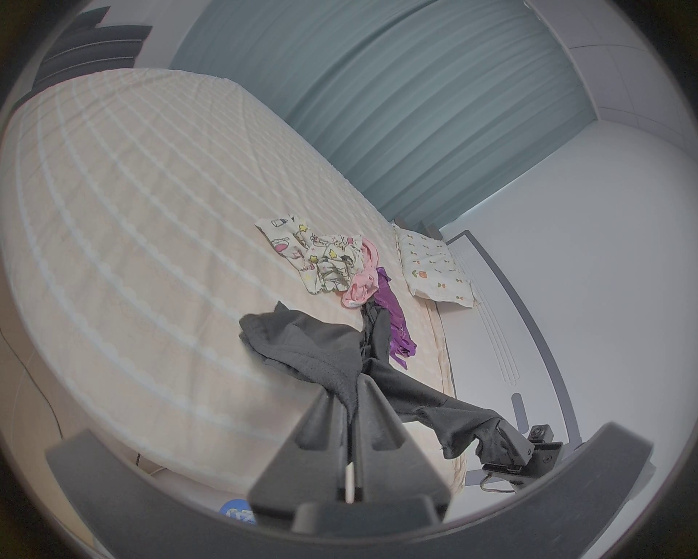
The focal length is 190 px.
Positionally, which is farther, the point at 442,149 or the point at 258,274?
the point at 442,149

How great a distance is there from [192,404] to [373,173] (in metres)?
1.703

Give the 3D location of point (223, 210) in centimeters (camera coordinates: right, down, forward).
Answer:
(-27.3, -15.0, 35.4)

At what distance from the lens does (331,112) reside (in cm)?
116.9

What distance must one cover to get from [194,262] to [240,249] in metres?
0.098

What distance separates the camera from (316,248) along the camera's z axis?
0.448 meters

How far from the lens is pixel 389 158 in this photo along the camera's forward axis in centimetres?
134.8

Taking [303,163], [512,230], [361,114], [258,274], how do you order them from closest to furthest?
[258,274] → [303,163] → [512,230] → [361,114]

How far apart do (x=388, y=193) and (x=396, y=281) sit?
104.3 centimetres

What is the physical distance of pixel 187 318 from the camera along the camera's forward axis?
220 mm

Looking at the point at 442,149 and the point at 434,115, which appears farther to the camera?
the point at 442,149

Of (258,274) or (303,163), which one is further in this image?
(303,163)

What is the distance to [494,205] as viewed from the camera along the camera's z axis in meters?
1.241

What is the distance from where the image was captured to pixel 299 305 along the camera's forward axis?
0.391 m

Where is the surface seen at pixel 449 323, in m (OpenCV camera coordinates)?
(0.550, 0.239, 0.942)

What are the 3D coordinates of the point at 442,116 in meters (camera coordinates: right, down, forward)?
(0.714, -1.237, 1.058)

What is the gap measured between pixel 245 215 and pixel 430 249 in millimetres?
1144

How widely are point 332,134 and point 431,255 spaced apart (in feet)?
3.974

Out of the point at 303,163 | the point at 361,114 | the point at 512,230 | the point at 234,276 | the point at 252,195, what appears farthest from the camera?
the point at 361,114

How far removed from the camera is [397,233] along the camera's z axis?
1.295 meters

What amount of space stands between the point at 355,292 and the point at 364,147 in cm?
137.1

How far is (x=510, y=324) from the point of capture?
681 mm

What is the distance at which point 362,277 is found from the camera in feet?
1.605
